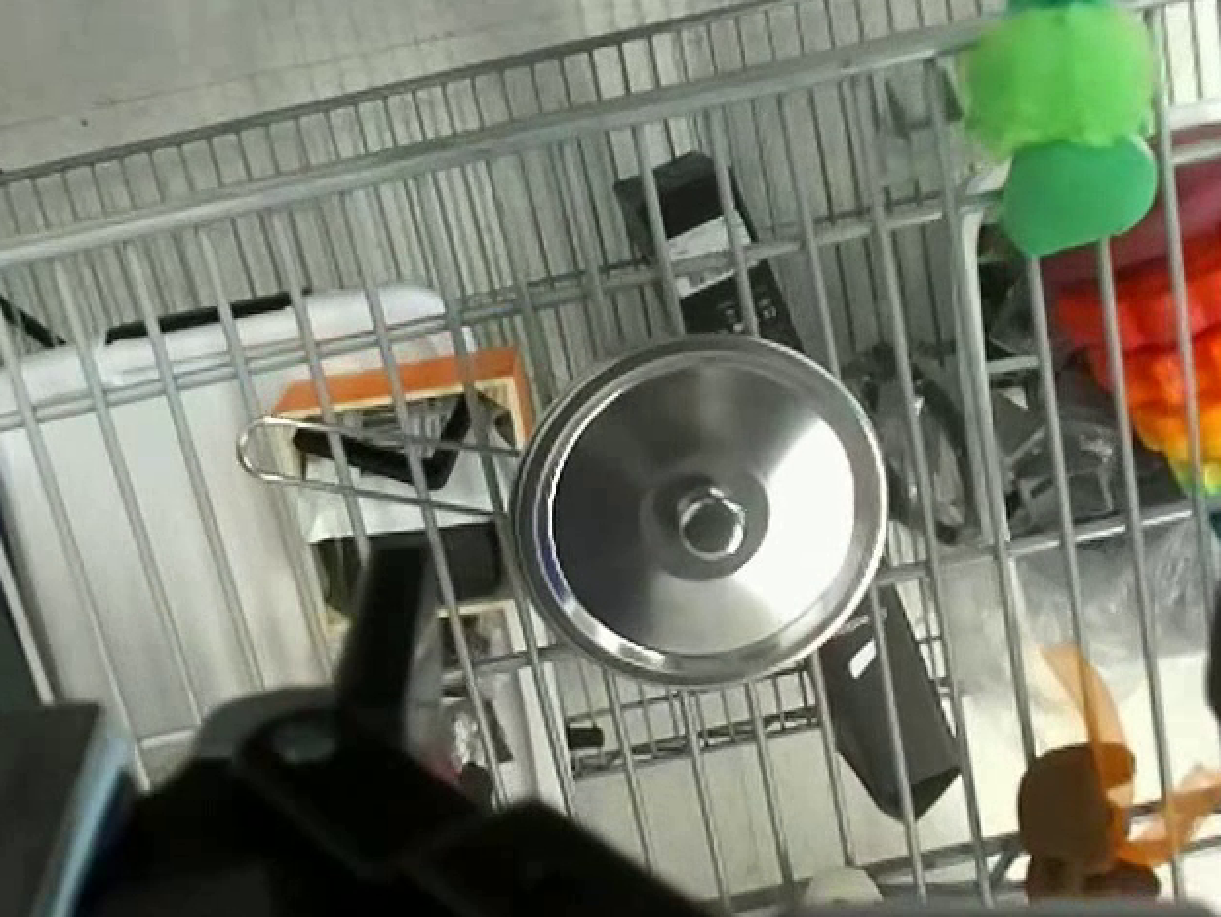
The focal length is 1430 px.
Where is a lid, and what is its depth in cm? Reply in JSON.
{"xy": [625, 539], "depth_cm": 38.5}
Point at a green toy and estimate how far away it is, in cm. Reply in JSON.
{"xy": [1065, 108], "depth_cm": 35.2}
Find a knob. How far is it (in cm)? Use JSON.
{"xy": [712, 521], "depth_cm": 38.4}
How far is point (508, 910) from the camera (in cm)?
8.9
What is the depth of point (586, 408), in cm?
38.1
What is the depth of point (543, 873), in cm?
9.2
